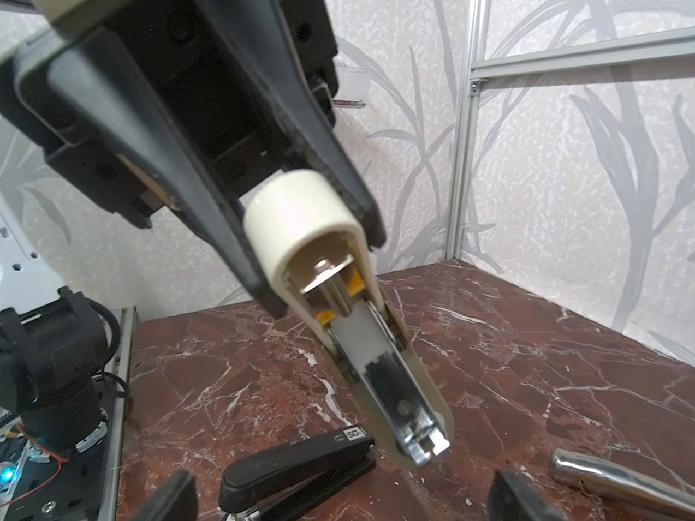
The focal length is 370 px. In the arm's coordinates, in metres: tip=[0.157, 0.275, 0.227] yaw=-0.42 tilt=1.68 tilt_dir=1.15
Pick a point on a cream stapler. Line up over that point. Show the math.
Cream stapler: pixel (298, 214)
Where the gripper would land: (334, 487)
Gap right in the picture: about -0.006 m
Gap up in the picture: about 0.001 m
Picture right, in the arm's axes = (cos(yaw), sin(yaw)) = (cos(-0.42), sin(-0.42)) = (0.913, -0.408)
Picture up, in the arm's axes = (-sin(yaw), cos(yaw)) = (0.408, 0.913)
Move = gap right * picture right + gap up * picture up = -0.006 * (0.913, -0.408) + 0.001 * (0.408, 0.913) = (-0.005, 0.003) m
Goal = tip + move = (0.157, 0.275) + (-0.005, 0.003) = (0.152, 0.278) m
Length of the move = sqrt((-0.005)^2 + 0.003^2) = 0.006 m
Lined up already (within 0.02 m)? 0.006 < 0.02, so yes
